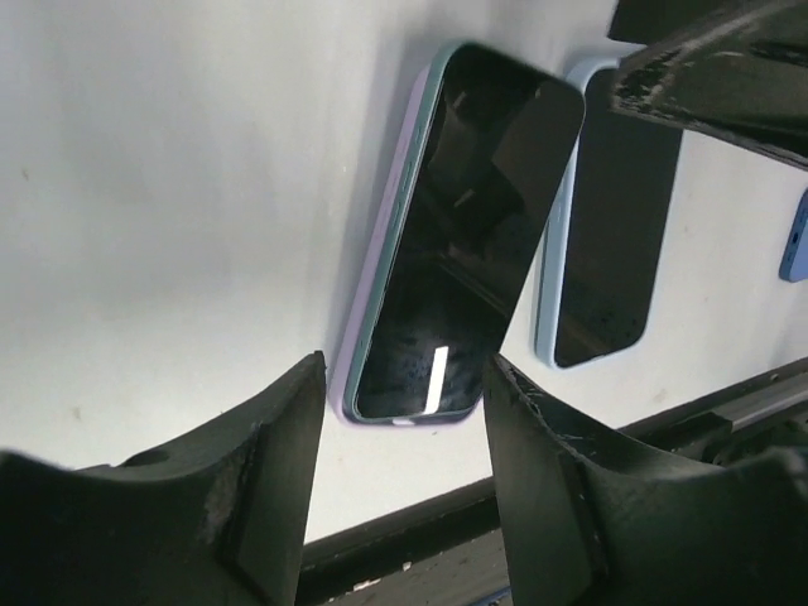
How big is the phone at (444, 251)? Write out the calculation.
Physical size ~ 14.9 cm
Opposite edges: (384, 423), (513, 59)
Size in the image = sqrt((513 - 384)**2 + (423 - 59)**2) = 386 px
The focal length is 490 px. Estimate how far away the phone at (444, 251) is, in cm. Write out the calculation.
Distance = focal length * physical size / size in the image = 490 * 14.9 / 386 = 18.9 cm
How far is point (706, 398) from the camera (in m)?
0.38
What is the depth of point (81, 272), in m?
0.15
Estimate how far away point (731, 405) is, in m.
0.41
